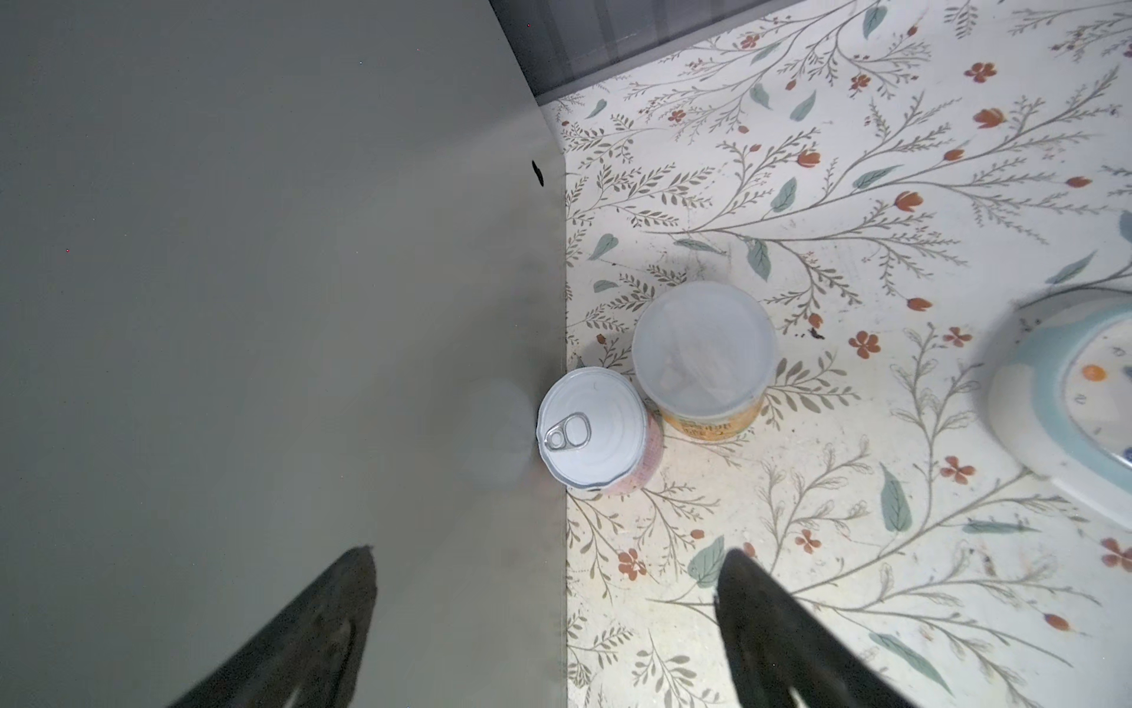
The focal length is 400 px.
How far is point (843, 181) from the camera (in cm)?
30.1
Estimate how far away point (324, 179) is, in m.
0.142
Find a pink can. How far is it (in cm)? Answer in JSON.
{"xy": [591, 429], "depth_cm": 25.6}
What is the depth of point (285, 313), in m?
0.123
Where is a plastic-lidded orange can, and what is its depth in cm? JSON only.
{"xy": [705, 361], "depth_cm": 21.8}
